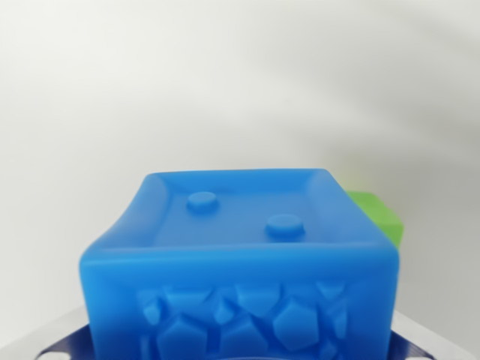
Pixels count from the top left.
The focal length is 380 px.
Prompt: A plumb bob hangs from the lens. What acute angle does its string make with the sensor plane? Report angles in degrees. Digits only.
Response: 74

